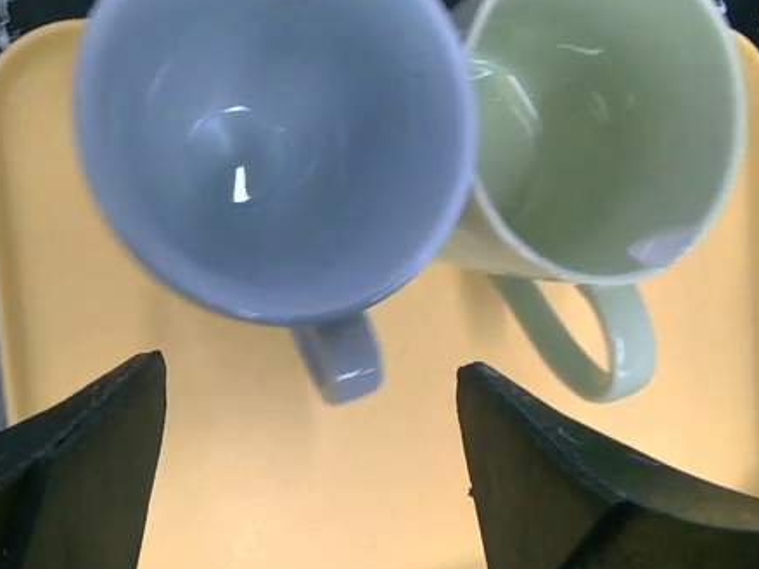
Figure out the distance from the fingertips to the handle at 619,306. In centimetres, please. 9.4
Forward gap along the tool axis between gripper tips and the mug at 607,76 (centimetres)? 10.5
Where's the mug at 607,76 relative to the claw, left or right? right
